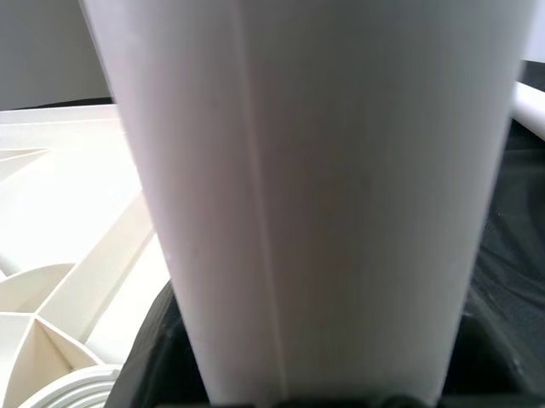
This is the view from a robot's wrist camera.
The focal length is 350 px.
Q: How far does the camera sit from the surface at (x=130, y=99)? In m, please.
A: approx. 0.046 m
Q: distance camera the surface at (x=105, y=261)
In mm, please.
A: approx. 168 mm
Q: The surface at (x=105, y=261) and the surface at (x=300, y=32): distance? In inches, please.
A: approx. 6.4 in
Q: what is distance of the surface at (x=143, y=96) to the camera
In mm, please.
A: approx. 44 mm
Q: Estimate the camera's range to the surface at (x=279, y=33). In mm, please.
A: approx. 39 mm
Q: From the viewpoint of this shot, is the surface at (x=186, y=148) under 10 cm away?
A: yes
